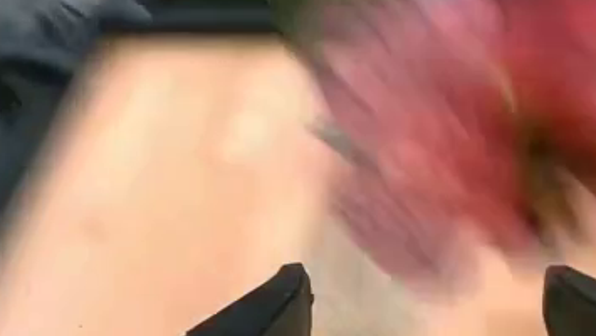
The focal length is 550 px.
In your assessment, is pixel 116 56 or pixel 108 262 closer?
pixel 108 262

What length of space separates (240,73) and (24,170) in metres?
0.179

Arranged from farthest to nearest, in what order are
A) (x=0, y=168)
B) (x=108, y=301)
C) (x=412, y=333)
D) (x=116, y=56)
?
(x=116, y=56) → (x=0, y=168) → (x=108, y=301) → (x=412, y=333)

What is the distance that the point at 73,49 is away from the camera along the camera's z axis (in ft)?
1.608

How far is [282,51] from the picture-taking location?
1.644 ft

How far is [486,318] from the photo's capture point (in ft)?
0.979

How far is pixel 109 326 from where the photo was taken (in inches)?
12.78

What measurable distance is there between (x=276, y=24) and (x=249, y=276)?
26.2 cm

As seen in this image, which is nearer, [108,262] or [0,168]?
[108,262]

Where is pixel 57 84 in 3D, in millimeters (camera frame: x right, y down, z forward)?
(-185, -64, 464)

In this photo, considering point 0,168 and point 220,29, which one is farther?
point 220,29

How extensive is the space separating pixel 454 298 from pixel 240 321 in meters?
0.257

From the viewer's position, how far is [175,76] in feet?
1.596

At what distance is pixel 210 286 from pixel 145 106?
0.186 meters

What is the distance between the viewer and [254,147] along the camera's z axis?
0.417 m

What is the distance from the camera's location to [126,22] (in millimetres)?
523

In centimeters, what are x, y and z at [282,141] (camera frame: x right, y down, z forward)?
(-1.0, -1.9, 41.9)

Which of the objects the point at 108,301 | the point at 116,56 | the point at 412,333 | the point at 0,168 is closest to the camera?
the point at 412,333

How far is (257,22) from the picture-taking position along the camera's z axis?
51.3cm

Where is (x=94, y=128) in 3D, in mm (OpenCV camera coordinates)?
(-153, -29, 448)

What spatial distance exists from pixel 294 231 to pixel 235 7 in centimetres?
26.3

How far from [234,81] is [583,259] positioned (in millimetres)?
308

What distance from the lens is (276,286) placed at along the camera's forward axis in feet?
0.308
